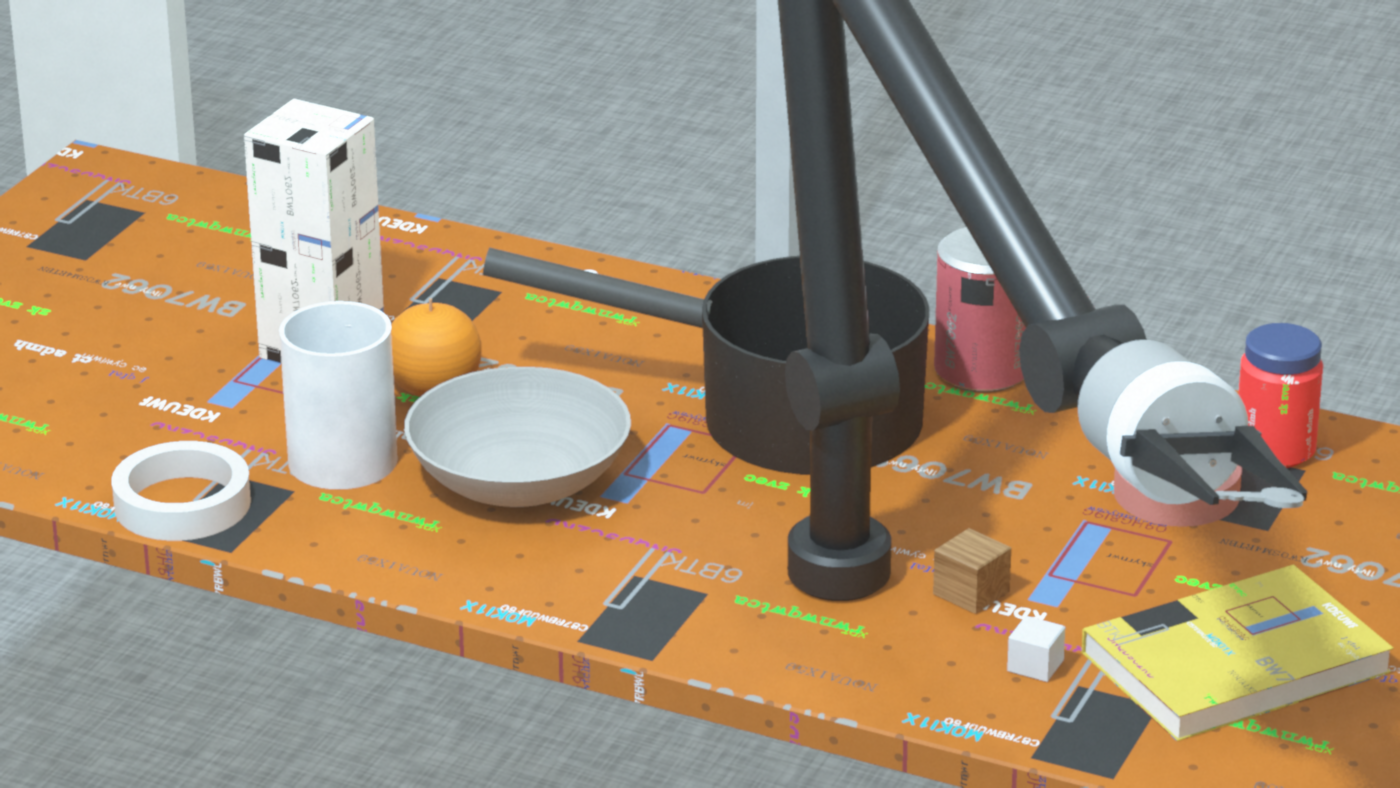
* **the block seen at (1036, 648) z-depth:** 2.65 m.
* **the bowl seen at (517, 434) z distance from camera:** 2.93 m.
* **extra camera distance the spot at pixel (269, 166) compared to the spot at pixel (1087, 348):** 0.59 m.
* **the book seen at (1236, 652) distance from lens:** 2.66 m.
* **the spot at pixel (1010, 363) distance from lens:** 2.99 m.
